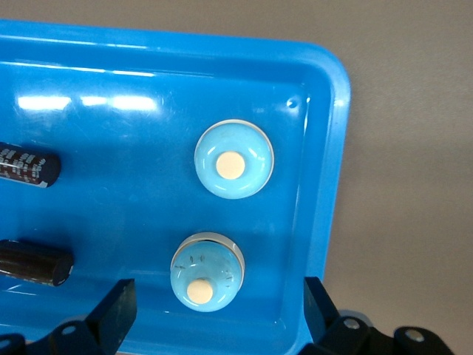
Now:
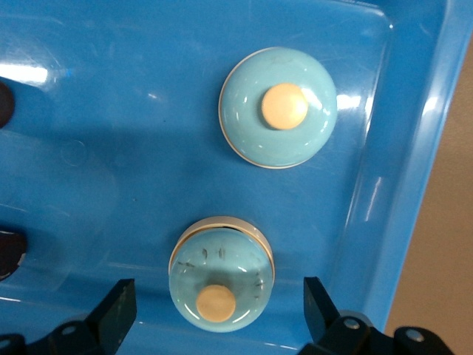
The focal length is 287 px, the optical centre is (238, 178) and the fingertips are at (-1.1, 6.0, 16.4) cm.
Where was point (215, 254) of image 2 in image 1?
[198, 259]
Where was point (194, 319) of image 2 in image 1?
[187, 303]
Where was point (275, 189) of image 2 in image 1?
[239, 211]
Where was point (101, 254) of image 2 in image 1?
[123, 264]
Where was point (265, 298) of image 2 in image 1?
[235, 286]
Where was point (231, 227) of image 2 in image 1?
[209, 240]
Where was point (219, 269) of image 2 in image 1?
[201, 269]
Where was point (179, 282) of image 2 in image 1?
[176, 279]
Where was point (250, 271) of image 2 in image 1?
[222, 269]
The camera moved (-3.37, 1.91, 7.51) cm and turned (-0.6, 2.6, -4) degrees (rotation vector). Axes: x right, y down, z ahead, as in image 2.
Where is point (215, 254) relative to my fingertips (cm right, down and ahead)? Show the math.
Same point in image 1: (198, 259)
Lens distortion: small
Without the rotation = (198, 259) rotated by (0.6, -2.6, 4) degrees = (179, 253)
Parallax in x = 179 - 215 = -36 px
Pixels from centre = 179 - 238 = -59 px
Depth = (focal length * move right - pixels from centre * move ahead) / parallax = (287 * (-3.37) - (-59) * 7.51) / (-36) = (-967.19 - (-443.09)) / (-36) = -524.1 / (-36) = 14.6 cm
Right of the camera = (x - centre x) * depth / focal length = (215 - 238) * 14.6 / 287 = -1.2 cm
Down from the camera = (y - centre y) * depth / focal length = (254 - 178) * 14.6 / 287 = 3.9 cm
Offset = (right, down, depth) - fingertips = (-1.2, 3.9, 14.6) - (-1.1, 6.0, 16.4) = (-0.1, -2.1, -1.8) cm
Between the fingers? no
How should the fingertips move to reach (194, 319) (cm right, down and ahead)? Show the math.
Same point in image 1: (187, 303)
Lens distortion: small
Without the rotation = (187, 303) rotated by (0.6, -2.6, 4) degrees = (165, 296)
Parallax in x = 165 - 194 = -29 px
Pixels from centre = 165 - 238 = -73 px
Depth = (focal length * move right - pixels from centre * move ahead) / parallax = (287 * (-3.37) - (-73) * 7.51) / (-29) = (-967.19 - (-548.23)) / (-29) = -418.96 / (-29) = 14.4 cm
Right of the camera = (x - centre x) * depth / focal length = (194 - 238) * 14.4 / 287 = -2.2 cm
Down from the camera = (y - centre y) * depth / focal length = (319 - 178) * 14.4 / 287 = 7.1 cm
Offset = (right, down, depth) - fingertips = (-2.2, 7.1, 14.4) - (-1.1, 6.0, 16.4) = (-1.1, 1.1, -2.0) cm
Between the fingers? yes
